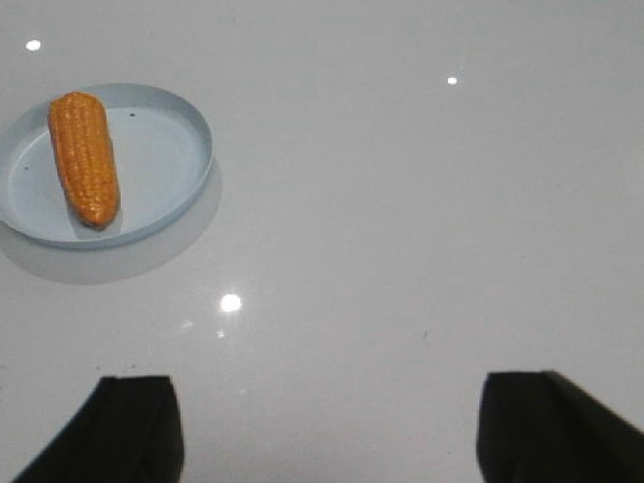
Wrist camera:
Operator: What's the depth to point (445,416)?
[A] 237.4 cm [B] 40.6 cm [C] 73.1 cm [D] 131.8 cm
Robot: [B]
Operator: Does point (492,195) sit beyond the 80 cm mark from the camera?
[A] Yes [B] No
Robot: [B]
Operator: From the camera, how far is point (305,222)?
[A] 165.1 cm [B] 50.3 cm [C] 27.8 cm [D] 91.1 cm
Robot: [B]
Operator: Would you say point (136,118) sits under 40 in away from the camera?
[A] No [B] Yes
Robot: [B]
